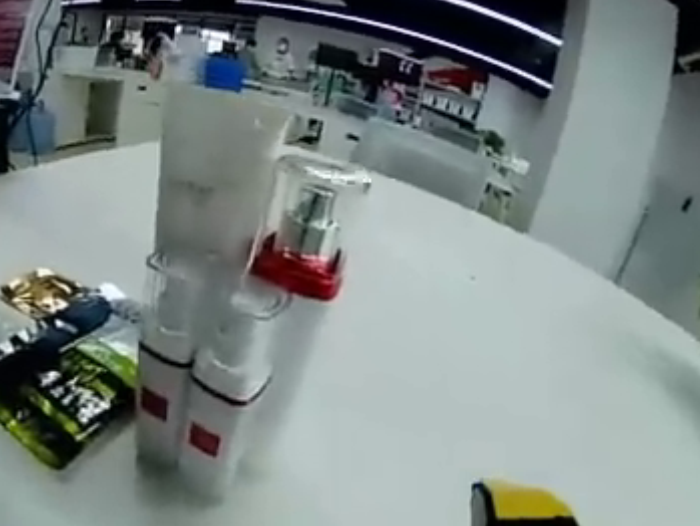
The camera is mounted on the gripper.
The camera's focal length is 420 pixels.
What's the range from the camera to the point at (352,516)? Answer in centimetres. 20.6 cm.
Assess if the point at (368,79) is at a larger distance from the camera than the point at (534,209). Yep.
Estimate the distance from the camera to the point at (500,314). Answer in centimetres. 54.2 cm.
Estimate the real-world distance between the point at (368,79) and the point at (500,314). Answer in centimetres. 461.2 cm.
